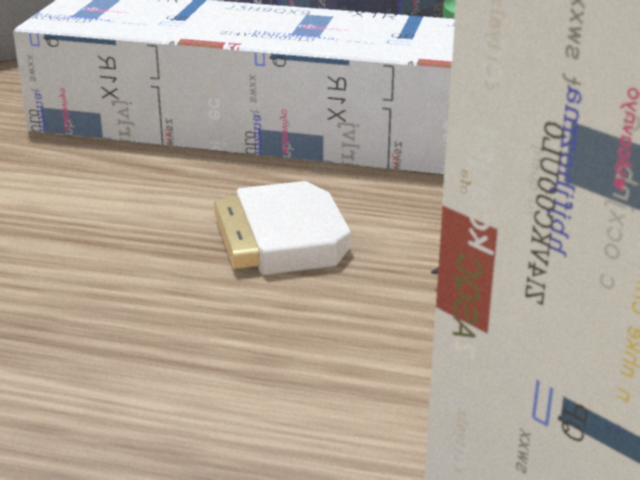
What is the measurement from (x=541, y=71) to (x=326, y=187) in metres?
0.21

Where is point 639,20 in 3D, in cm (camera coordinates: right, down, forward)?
(4.0, -2.7, 13.5)

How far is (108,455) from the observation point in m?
0.25

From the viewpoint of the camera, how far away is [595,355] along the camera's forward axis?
16.0 cm

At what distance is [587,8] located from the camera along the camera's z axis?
14.0 centimetres

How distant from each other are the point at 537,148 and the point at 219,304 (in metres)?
0.16

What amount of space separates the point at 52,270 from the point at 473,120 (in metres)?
0.19

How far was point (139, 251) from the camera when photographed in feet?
1.07

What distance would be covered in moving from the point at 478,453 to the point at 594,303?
4.2cm

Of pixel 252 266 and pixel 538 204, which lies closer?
pixel 538 204

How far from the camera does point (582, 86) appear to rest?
0.14 m

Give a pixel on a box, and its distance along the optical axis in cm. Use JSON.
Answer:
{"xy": [242, 79], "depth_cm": 36.9}

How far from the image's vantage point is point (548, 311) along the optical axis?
0.16 metres

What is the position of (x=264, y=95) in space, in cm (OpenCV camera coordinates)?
(-1.9, -4.9, 37.0)

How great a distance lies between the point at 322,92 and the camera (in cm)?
36.5

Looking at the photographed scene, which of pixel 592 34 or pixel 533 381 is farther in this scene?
pixel 533 381

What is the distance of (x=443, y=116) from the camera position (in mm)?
359
